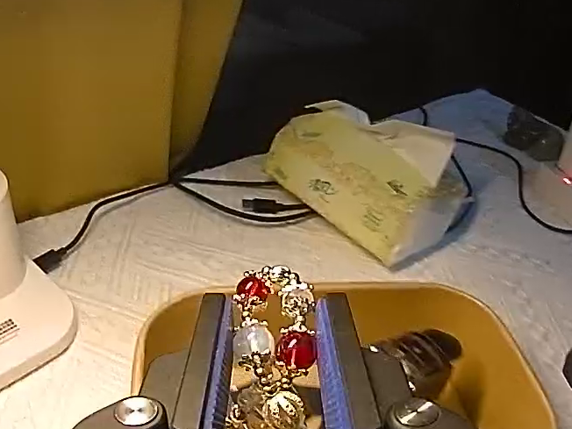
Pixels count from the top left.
Which way must the camera pan, right or left, for the yellow tissue pack to leave the frame without ever passing the middle? left
If the robot grabbed at the view's centre and missed the yellow tissue pack, on which side of the yellow tissue pack did that attempt land, right or left? left
To put the gold tray at pixel column 496, row 390 at the image centre by turning the camera, should the camera turn right or left? right
